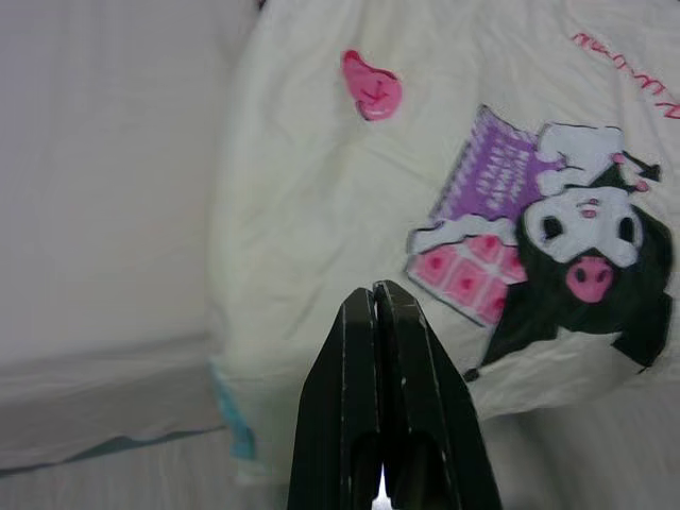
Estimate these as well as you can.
Input: From where this photo was taken, how far away is pixel (x=20, y=394)?
Output: 0.341 m
Input: Tell me the distance from the viewpoint to pixel (x=575, y=358).
Output: 0.380 m
Input: distance from camera to pixel (x=383, y=163)?
Output: 0.352 m
Input: What's the 3D distance pixel (x=383, y=163) to pixel (x=639, y=274)?
Output: 0.235 m
Input: what is distance of pixel (x=639, y=274) to the camera
Output: 0.366 m
Input: I'd like to know the distance between pixel (x=505, y=373) and pixel (x=575, y=358).
Output: 0.067 m
Input: If I'm looking through this camera, how far away is pixel (x=571, y=153)?
Output: 0.386 m
